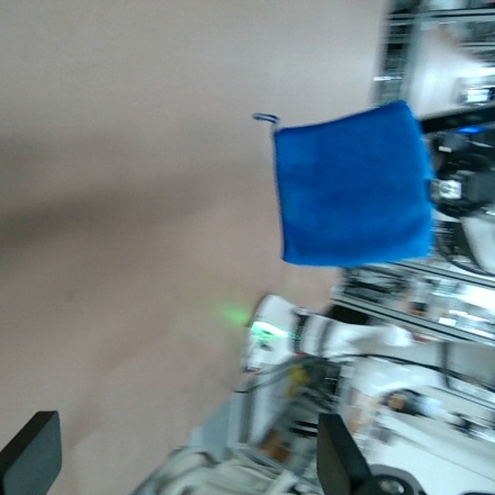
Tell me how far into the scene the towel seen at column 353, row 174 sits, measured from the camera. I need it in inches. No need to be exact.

18 in

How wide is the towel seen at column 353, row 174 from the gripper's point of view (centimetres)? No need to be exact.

15 cm

